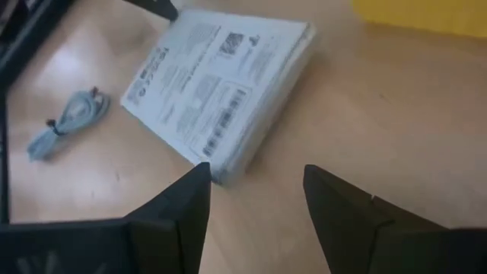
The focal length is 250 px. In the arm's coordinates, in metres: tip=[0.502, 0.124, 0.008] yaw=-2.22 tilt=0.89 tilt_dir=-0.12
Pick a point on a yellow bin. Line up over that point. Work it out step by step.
Yellow bin: pixel (450, 16)
Where the gripper would land: (277, 184)
Offset right in the image ≈ 0.076 m
Offset up in the image ≈ 0.049 m
Image right, in the arm's axes = (cos(yaw), sin(yaw)) = (cos(-2.22), sin(-2.22)) = (-0.605, -0.797)
Image up, in the arm's axes = (-sin(yaw), cos(yaw)) = (0.797, -0.605)
Move = offset right × image right + offset up × image up = 0.076 × (-0.605, -0.797) + 0.049 × (0.797, -0.605) = (-0.007, -0.090) m
New position = tip + move = (0.502, 0.124) + (-0.007, -0.090) = (0.495, 0.034) m
Length of the move = √((-0.007)² + (-0.090)²) = 0.090 m
Lined up already (within 0.02 m)? 0.090 ≥ 0.02, so no
